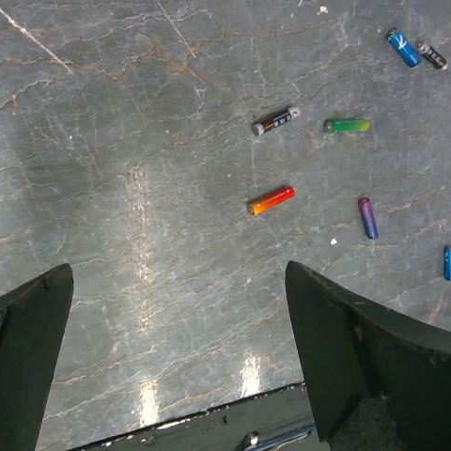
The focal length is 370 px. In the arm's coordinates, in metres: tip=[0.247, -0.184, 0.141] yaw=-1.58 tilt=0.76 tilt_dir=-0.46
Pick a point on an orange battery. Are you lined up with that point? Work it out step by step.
Orange battery: at (259, 206)
Where the gripper would land if lowered vertically: (110, 220)
Gap right in the image ≈ 0.121 m
Gap up in the image ≈ 0.005 m
Image right, in the arm's axes = (cos(yaw), sin(yaw)) = (cos(-1.58), sin(-1.58)) = (-0.009, -1.000)
Image up, in the arm's axes = (-sin(yaw), cos(yaw)) = (1.000, -0.009)
Move = gap right · image right + gap up · image up = 0.121 · (-0.009, -1.000) + 0.005 · (1.000, -0.009) = (0.004, -0.121) m
Target = tip + move = (0.247, -0.184) + (0.004, -0.121) = (0.251, -0.305) m
Length of the move = √(0.004² + (-0.121)²) = 0.121 m
Lined up (within 0.02 m)? 0.121 ≥ 0.02, so no
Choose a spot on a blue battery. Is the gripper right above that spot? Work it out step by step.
Blue battery: at (397, 39)
Where the gripper would land if lowered vertically: (110, 220)
Gap right in the image ≈ 0.258 m
Gap up in the image ≈ 0.146 m
Image right, in the arm's axes = (cos(yaw), sin(yaw)) = (cos(-1.58), sin(-1.58)) = (-0.009, -1.000)
Image up, in the arm's axes = (-sin(yaw), cos(yaw)) = (1.000, -0.009)
Move = gap right · image right + gap up · image up = 0.258 · (-0.009, -1.000) + 0.146 · (1.000, -0.009) = (0.144, -0.259) m
Target = tip + move = (0.247, -0.184) + (0.144, -0.259) = (0.391, -0.443) m
Length of the move = √(0.144² + (-0.259)²) = 0.296 m
Lined up (within 0.02 m)? 0.296 ≥ 0.02, so no
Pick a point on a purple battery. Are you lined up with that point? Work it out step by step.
Purple battery: at (364, 202)
Where the gripper would land if lowered vertically: (110, 220)
Gap right in the image ≈ 0.242 m
Gap up in the image ≈ 0.001 m
Image right, in the arm's axes = (cos(yaw), sin(yaw)) = (cos(-1.58), sin(-1.58)) = (-0.009, -1.000)
Image up, in the arm's axes = (-sin(yaw), cos(yaw)) = (1.000, -0.009)
Move = gap right · image right + gap up · image up = 0.242 · (-0.009, -1.000) + 0.001 · (1.000, -0.009) = (-0.001, -0.242) m
Target = tip + move = (0.247, -0.184) + (-0.001, -0.242) = (0.246, -0.426) m
Length of the move = √((-0.001)² + (-0.242)²) = 0.242 m
Lined up (within 0.02 m)? 0.242 ≥ 0.02, so no
